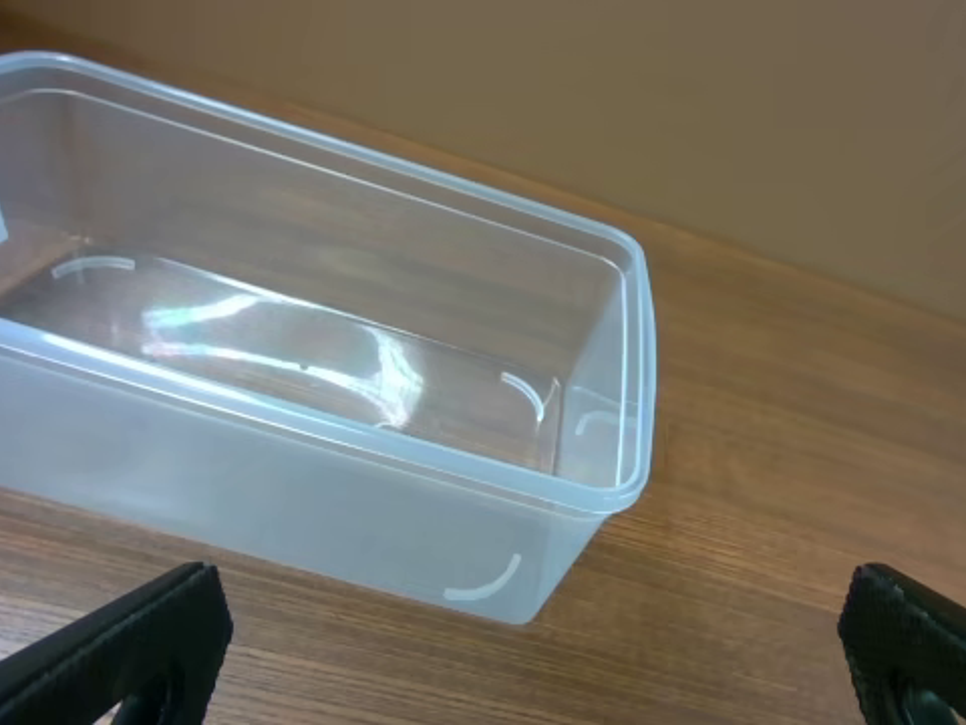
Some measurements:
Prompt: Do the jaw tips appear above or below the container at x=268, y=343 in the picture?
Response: below

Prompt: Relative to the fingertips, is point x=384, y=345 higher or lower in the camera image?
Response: higher

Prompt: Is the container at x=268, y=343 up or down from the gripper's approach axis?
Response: down

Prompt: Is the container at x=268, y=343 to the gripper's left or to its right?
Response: left

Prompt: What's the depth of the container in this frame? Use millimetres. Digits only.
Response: 347

